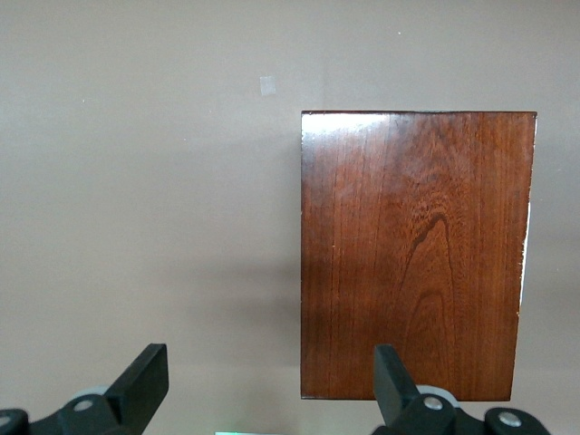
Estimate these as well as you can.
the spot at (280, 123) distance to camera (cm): 59
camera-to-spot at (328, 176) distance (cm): 39
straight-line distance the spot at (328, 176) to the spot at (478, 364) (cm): 29
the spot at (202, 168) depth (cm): 60
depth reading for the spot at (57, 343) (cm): 65
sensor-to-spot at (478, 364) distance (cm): 42
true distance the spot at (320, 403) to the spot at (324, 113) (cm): 53
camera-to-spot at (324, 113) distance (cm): 38
